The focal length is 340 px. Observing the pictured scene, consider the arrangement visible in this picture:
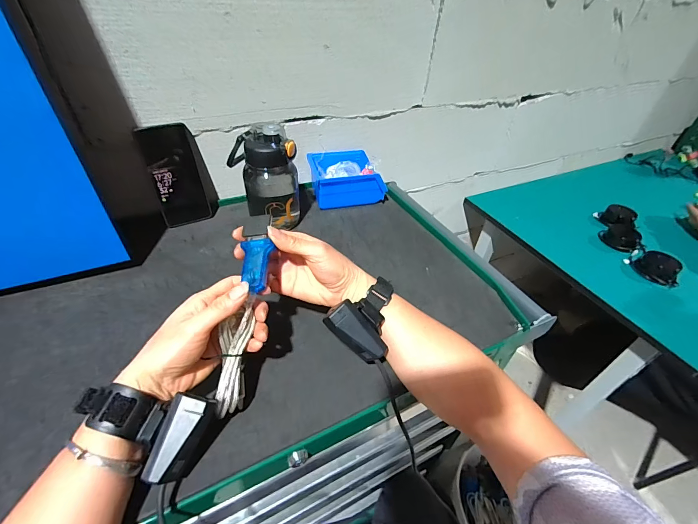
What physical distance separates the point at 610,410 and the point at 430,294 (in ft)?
4.196

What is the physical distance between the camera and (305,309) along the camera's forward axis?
464 mm

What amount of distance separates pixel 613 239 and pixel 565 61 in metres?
0.461

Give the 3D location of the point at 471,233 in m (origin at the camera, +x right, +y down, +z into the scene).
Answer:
(0.402, -0.095, 1.099)

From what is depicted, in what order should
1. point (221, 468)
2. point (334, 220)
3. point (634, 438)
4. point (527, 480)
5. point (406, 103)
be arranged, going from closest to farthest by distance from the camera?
point (527, 480), point (221, 468), point (334, 220), point (406, 103), point (634, 438)

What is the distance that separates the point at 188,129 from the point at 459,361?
525 mm

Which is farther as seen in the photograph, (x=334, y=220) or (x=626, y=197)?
(x=626, y=197)

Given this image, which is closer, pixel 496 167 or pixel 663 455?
pixel 496 167

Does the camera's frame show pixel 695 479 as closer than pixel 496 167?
No

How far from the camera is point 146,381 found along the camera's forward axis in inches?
11.36

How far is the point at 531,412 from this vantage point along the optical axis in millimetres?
321

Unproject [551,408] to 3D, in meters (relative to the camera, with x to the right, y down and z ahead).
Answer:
(0.808, 0.583, 1.335)

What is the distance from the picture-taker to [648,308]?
0.690 metres

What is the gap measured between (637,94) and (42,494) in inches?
62.47

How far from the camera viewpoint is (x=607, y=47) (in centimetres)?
87.3

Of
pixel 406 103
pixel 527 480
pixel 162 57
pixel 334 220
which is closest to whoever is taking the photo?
pixel 527 480

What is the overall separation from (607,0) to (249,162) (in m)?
0.906

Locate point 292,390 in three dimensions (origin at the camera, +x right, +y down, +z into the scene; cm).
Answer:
(-6.4, 14.4, 37.8)

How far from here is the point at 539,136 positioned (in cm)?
96.3

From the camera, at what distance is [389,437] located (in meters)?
0.489

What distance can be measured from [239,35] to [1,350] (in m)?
0.514

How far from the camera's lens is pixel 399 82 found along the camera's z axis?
659 mm

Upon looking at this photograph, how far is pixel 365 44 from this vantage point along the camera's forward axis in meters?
0.585
